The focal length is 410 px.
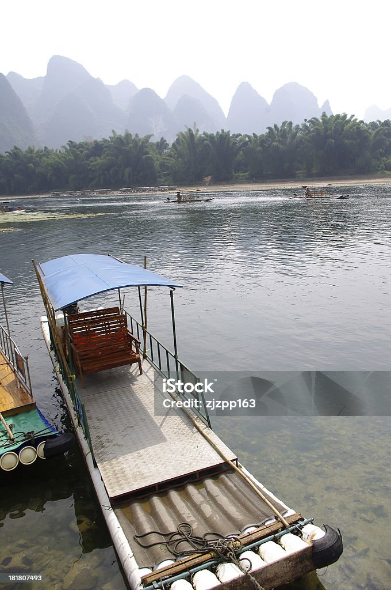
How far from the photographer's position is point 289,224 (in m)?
48.9

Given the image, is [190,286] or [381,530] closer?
[381,530]

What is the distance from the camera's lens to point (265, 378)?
531 inches

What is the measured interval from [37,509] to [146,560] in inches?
137

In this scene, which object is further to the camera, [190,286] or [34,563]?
[190,286]

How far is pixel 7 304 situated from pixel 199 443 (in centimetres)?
1799

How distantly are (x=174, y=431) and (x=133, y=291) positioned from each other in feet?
52.9

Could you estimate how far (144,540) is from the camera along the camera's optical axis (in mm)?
6133

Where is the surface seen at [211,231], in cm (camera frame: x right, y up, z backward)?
(183, 737, -4753)

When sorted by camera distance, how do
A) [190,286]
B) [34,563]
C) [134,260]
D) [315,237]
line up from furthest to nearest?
1. [315,237]
2. [134,260]
3. [190,286]
4. [34,563]

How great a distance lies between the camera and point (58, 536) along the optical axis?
7.54 metres

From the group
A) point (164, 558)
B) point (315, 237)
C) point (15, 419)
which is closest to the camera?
point (164, 558)

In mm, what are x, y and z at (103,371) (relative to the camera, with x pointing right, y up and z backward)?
(-2675, -2208, -11883)

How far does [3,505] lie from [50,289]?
16.4 ft

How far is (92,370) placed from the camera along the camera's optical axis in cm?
1053

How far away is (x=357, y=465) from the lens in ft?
30.2

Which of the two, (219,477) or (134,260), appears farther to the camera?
(134,260)

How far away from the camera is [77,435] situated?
9.29 metres

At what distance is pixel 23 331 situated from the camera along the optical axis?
18.7m

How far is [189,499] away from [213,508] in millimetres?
488

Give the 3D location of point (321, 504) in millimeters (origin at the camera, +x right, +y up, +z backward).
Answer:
(2501, -4142, -8125)

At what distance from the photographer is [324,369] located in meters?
13.7

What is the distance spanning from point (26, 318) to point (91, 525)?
14.4 metres
